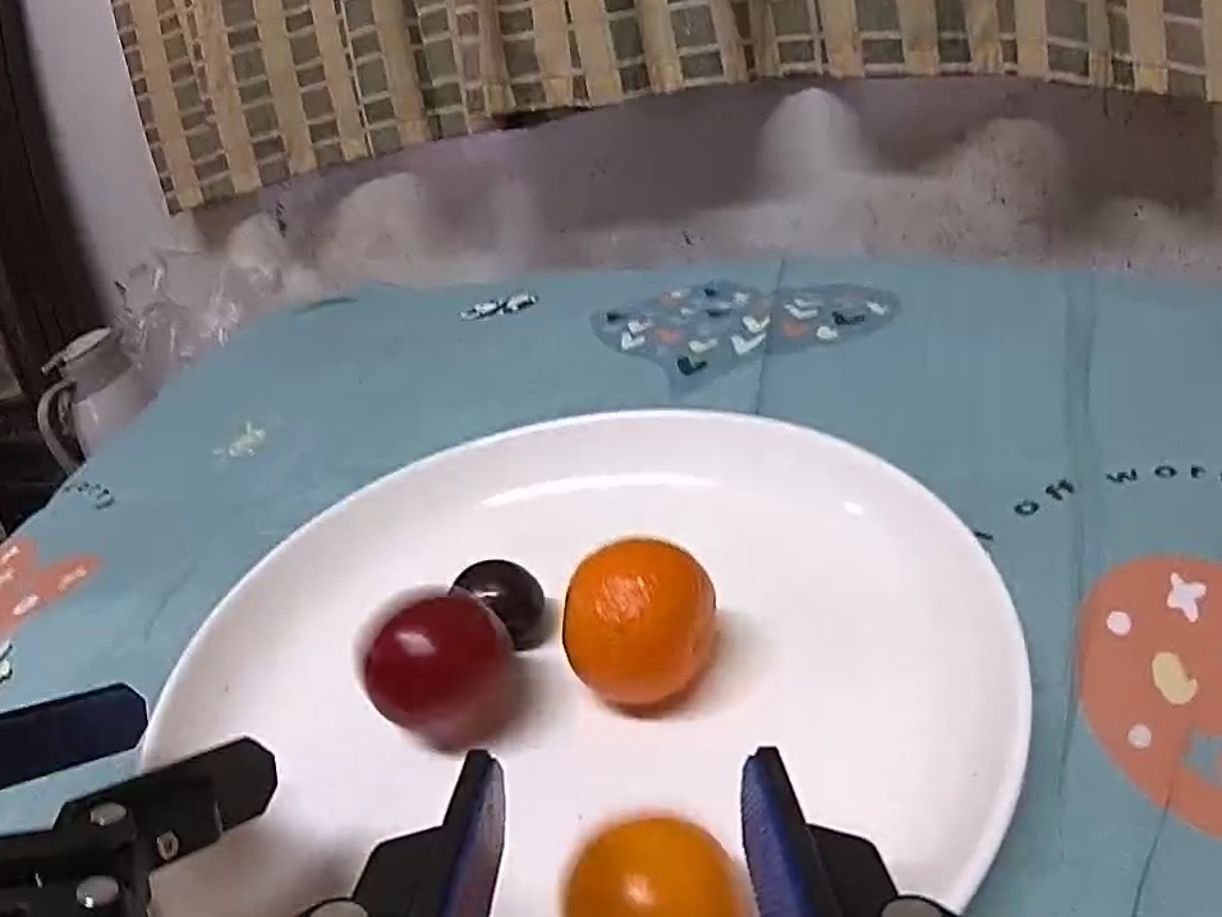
What's the depth to the orange at x=642, y=600, in centimeters?
approx. 20.5 cm

is the orange at x=642, y=600 thinner than 2 cm across
no

Could you estimate how far the white plate at x=869, y=634 is from the camera, in centimeters?
approx. 22.3 cm

How far does the orange at x=642, y=600 sit from the white plate at x=869, y=634, in centimeters?
approx. 7.0 cm

